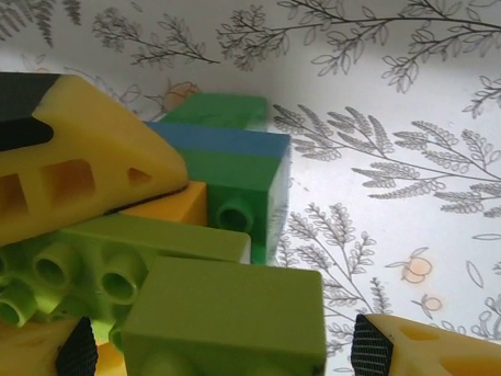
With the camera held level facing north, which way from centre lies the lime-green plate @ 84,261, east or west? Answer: west
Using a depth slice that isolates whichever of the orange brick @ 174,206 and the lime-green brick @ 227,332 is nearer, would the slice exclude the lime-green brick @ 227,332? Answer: no
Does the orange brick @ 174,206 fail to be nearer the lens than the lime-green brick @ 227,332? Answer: yes
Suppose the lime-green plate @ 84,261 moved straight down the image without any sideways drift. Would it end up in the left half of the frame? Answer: yes
